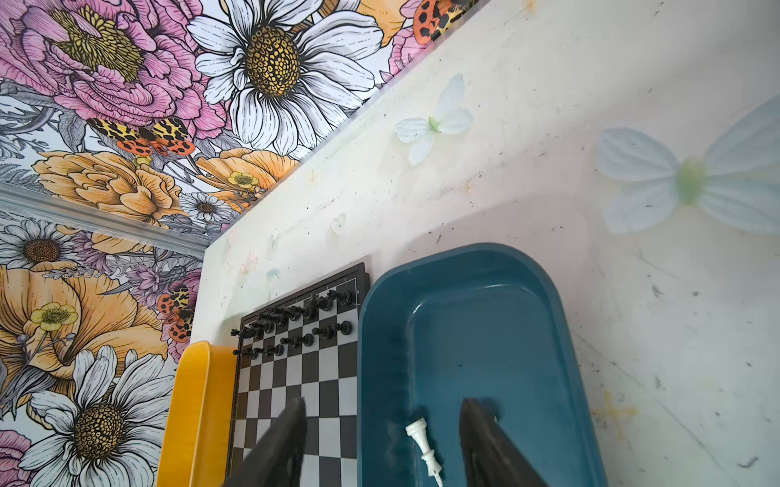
vector from the fingertips to the glossy white chessman, camera axes (x right, y down, z forward), in inches?
Answer:
(1.2, 3.8, 6.0)
